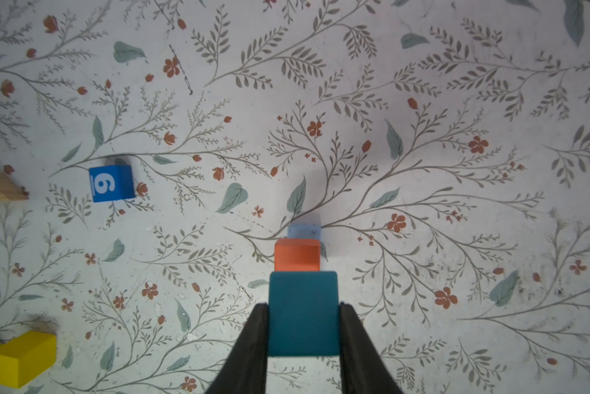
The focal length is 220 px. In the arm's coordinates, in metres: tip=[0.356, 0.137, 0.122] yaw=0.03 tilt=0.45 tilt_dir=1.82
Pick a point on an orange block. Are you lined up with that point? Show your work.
Orange block: pixel (296, 253)
Where the gripper would land: (301, 317)
Gap right in the image ~ -0.009 m
Gap up in the image ~ 0.012 m
Image right, in the arm's axes = (cos(yaw), sin(yaw)) = (cos(0.03), sin(0.03)) = (1.000, 0.030)
Image up, in the arm's axes = (-sin(yaw), cos(yaw)) = (-0.030, 1.000)
Move = gap right * image right + gap up * image up = -0.009 * (1.000, 0.030) + 0.012 * (-0.030, 1.000) = (-0.009, 0.012) m
New position = tip + move = (0.356, 0.137) + (-0.009, 0.012) = (0.347, 0.149) m
Distance to move = sqrt((-0.009)**2 + 0.012**2) = 0.015 m
Lined up (within 0.02 m)? 0.015 < 0.02, so yes
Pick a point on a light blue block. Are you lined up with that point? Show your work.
Light blue block: pixel (303, 231)
Where the gripper would land: (301, 317)
Gap right in the image ~ -0.010 m
Gap up in the image ~ 0.016 m
Image right, in the arm's axes = (cos(yaw), sin(yaw)) = (cos(0.03), sin(0.03)) = (1.000, 0.030)
Image up, in the arm's axes = (-sin(yaw), cos(yaw)) = (-0.030, 1.000)
Move = gap right * image right + gap up * image up = -0.010 * (1.000, 0.030) + 0.016 * (-0.030, 1.000) = (-0.010, 0.016) m
New position = tip + move = (0.356, 0.137) + (-0.010, 0.016) = (0.346, 0.153) m
Distance to move = sqrt((-0.010)**2 + 0.016**2) = 0.019 m
Lined up (within 0.02 m)? 0.019 < 0.02, so yes
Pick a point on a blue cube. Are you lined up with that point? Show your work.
Blue cube: pixel (110, 178)
Where the gripper would land: (301, 317)
Gap right in the image ~ -0.183 m
Gap up in the image ~ 0.061 m
Image right, in the arm's axes = (cos(yaw), sin(yaw)) = (cos(0.03), sin(0.03)) = (1.000, 0.030)
Image up, in the arm's axes = (-sin(yaw), cos(yaw)) = (-0.030, 1.000)
Move = gap right * image right + gap up * image up = -0.183 * (1.000, 0.030) + 0.061 * (-0.030, 1.000) = (-0.185, 0.056) m
New position = tip + move = (0.356, 0.137) + (-0.185, 0.056) = (0.171, 0.193) m
Distance to move = sqrt((-0.185)**2 + 0.056**2) = 0.193 m
Lined up (within 0.02 m)? 0.193 >= 0.02, so no
